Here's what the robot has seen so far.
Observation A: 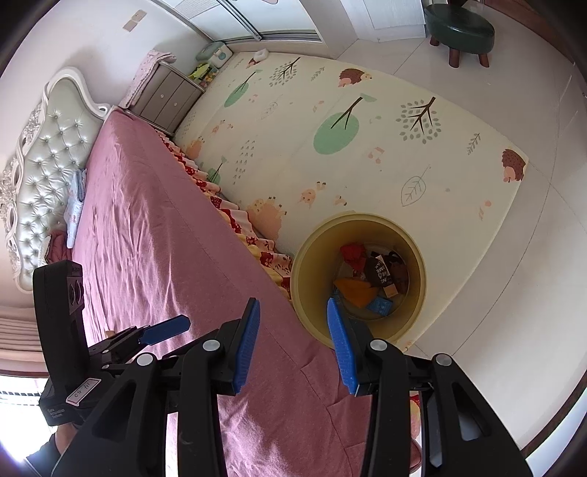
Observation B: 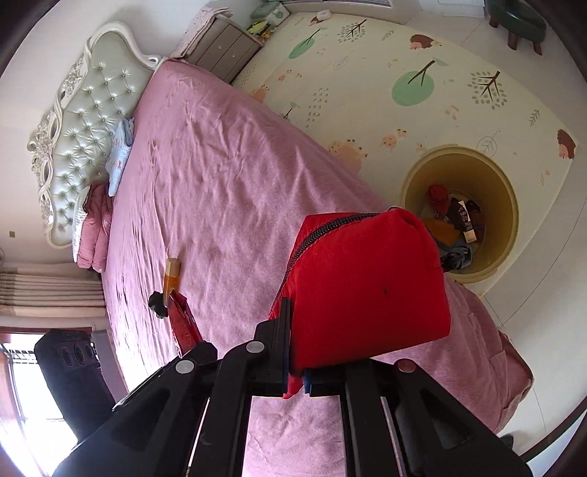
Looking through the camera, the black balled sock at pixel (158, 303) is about 48 cm away.
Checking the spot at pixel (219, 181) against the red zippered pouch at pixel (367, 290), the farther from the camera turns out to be the spot at pixel (219, 181).
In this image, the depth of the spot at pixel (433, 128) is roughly 60 cm.
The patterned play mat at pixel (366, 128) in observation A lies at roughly 72 cm from the camera.
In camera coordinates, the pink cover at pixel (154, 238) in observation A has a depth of 37 cm.
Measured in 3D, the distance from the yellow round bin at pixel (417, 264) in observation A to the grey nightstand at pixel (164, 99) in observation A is 173 cm.
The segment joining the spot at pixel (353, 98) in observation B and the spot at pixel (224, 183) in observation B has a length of 75 cm.
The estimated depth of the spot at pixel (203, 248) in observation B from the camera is 41 cm.
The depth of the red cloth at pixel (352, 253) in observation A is 62 cm.
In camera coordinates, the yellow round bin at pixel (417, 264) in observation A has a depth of 39 cm.
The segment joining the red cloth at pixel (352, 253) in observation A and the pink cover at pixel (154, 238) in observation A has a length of 50 cm.
